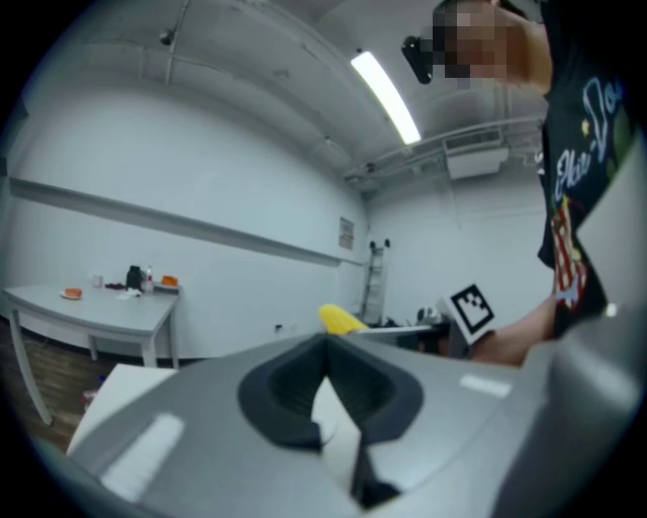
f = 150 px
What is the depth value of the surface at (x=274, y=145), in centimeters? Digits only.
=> 174.8
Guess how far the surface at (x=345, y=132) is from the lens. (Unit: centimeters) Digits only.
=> 197.9
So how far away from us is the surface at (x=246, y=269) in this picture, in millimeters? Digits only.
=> 1586
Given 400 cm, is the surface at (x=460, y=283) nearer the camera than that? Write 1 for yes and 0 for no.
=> 1
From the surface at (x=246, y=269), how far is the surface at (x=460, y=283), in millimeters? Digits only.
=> 3002
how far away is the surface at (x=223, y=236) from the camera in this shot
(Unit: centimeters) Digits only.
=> 142.2
